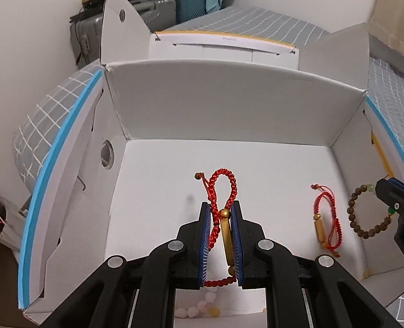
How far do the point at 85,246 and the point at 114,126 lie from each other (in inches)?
5.69

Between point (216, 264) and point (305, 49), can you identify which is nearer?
point (216, 264)

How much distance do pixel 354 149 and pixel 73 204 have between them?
1.117ft

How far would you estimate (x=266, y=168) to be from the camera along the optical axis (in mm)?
250

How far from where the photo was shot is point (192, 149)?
0.262 metres

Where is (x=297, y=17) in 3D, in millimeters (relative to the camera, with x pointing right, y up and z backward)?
(552, 887, -823)

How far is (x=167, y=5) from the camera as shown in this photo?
25.65 inches

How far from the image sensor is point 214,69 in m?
0.184

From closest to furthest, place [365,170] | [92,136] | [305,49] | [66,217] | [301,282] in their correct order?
[301,282]
[66,217]
[92,136]
[365,170]
[305,49]

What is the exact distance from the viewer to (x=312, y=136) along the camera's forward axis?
0.261m

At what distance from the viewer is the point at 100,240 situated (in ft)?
0.576

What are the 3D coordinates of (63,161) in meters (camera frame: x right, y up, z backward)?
(-0.105, 0.002, -0.120)

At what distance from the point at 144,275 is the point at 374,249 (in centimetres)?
26.7

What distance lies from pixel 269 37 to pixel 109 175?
2.668ft

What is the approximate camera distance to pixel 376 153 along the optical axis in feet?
0.560

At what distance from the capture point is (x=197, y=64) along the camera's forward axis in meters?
0.179

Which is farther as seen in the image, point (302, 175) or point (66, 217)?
point (302, 175)

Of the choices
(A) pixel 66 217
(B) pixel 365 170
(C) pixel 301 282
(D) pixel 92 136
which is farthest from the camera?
(B) pixel 365 170

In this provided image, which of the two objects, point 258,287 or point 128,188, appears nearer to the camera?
point 258,287

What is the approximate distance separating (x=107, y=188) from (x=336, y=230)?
285 millimetres

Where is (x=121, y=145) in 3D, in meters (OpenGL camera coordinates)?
(-0.109, 0.025, -0.247)

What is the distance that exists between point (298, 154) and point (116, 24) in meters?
0.316

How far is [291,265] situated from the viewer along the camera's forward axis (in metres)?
0.060
